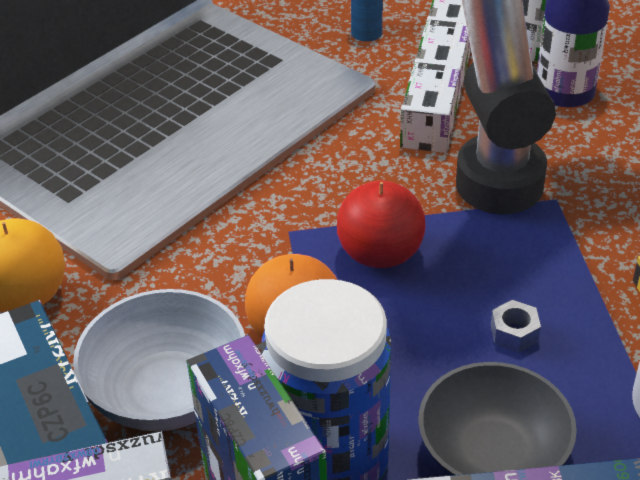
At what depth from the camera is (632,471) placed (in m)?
0.688

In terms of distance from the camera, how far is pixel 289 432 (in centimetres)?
57.1

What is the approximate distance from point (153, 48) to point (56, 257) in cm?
32.5

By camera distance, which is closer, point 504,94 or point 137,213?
point 504,94

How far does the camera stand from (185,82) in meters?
1.063

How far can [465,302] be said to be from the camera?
2.836 ft

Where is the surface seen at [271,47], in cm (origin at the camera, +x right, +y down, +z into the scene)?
(-4.7, -18.5, 110.3)

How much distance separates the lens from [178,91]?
1.053 m

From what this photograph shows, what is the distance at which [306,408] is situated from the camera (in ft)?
2.186

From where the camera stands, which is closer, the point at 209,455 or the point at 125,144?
the point at 209,455

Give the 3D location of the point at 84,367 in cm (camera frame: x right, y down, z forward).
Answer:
(-16.3, 8.8, 79.2)

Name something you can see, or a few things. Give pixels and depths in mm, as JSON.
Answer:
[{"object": "jar", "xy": [335, 371], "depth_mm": 646}, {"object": "box", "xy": [436, 79], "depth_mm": 1005}]

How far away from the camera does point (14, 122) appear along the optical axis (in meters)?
1.027

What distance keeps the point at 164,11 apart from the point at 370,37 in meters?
0.204

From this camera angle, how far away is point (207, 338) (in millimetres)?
829

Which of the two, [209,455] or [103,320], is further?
[103,320]

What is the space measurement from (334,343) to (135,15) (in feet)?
1.837

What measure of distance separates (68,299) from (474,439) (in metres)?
0.330
